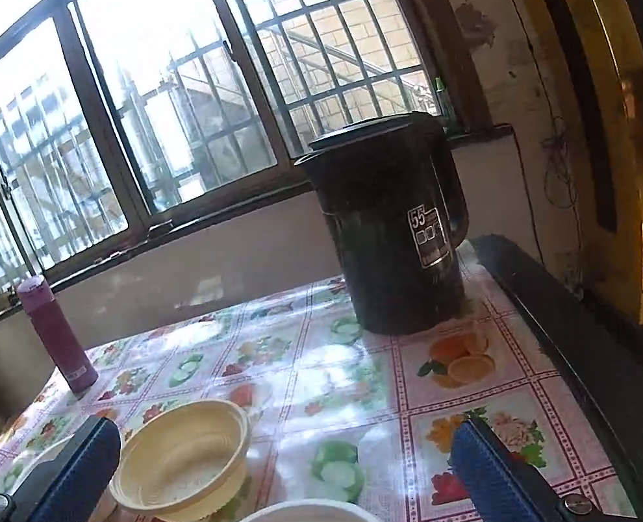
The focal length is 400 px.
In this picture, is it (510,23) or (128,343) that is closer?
(128,343)

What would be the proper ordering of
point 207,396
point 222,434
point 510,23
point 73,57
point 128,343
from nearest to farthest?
point 222,434 → point 207,396 → point 128,343 → point 510,23 → point 73,57

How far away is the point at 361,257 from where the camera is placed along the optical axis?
46.7cm

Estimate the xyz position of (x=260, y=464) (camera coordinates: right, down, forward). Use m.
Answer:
(-0.055, 0.188, 0.334)

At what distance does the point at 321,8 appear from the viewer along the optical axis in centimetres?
134.1

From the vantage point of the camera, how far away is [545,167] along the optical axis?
1.252 m

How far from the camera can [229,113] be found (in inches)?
56.88

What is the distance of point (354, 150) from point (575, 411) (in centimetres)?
32.5

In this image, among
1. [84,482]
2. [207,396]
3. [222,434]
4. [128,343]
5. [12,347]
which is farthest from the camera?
[12,347]

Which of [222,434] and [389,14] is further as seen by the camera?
[389,14]

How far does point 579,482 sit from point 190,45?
1.658m

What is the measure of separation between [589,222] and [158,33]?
178.0 cm

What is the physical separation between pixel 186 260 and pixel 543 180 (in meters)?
1.332

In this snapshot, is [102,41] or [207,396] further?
[102,41]

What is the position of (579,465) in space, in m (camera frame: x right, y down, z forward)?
(0.191, 0.139, 0.216)

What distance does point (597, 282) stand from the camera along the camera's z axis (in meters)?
1.297

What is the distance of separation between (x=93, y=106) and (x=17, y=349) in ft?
4.064

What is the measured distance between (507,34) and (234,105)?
41.00 inches

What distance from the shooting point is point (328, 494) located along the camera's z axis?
279mm

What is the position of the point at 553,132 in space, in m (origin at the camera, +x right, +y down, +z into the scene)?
(0.827, -0.472, 1.203)

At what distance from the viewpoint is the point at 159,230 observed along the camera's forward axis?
4.698 ft

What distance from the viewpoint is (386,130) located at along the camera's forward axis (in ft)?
1.340

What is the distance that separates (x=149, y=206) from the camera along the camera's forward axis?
149.9cm
